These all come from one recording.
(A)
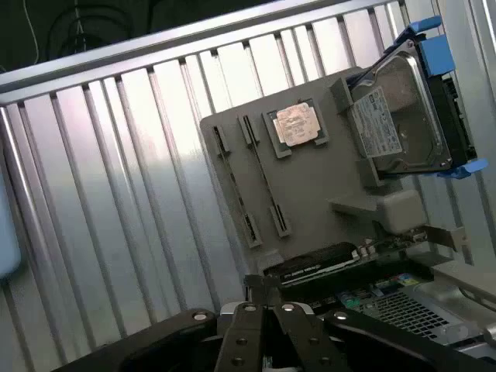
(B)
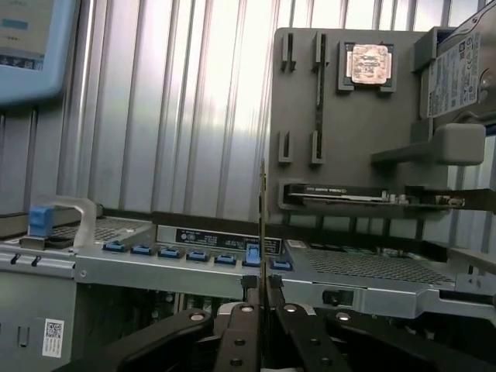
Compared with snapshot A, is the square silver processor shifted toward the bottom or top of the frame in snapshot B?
top
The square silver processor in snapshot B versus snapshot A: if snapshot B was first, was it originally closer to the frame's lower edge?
no
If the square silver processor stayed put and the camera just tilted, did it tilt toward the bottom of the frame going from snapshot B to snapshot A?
no
